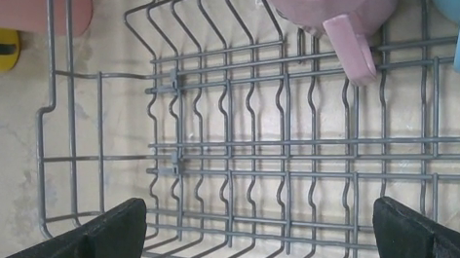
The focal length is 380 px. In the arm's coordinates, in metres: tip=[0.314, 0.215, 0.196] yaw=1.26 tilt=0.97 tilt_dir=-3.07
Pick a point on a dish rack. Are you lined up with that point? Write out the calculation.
Dish rack: pixel (236, 170)
Going straight down, the gripper lands at: (367, 180)
Gap right in the picture ≈ -0.123 m
Gap up in the picture ≈ 0.007 m
Picture right, in the arm's axes = (cos(yaw), sin(yaw)) = (cos(1.26), sin(1.26)) = (0.306, 0.952)
Picture up, in the arm's axes = (-sin(yaw), cos(yaw)) = (-0.952, 0.306)
Move = gap right × picture right + gap up × picture up = -0.123 × (0.306, 0.952) + 0.007 × (-0.952, 0.306) = (-0.044, -0.115) m
Goal = tip + move = (0.314, 0.215) + (-0.044, -0.115) = (0.270, 0.100) m
Distance to move = √((-0.044)² + (-0.115)²) = 0.123 m
Lined up (within 0.02 m)? 0.123 ≥ 0.02, so no
